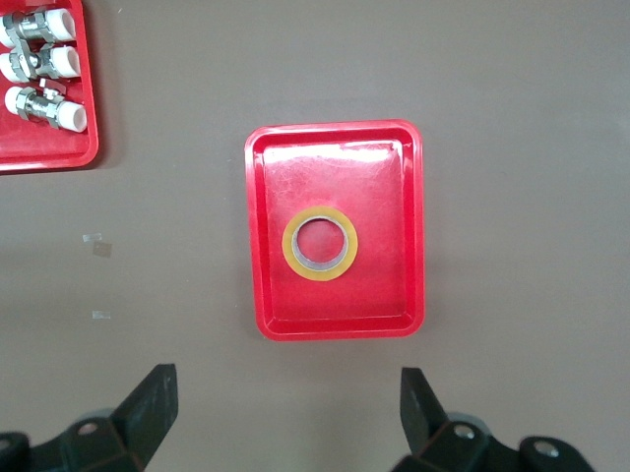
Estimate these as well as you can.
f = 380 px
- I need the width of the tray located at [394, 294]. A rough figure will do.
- approx. 26 centimeters
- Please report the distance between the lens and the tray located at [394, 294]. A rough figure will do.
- approx. 62 centimeters
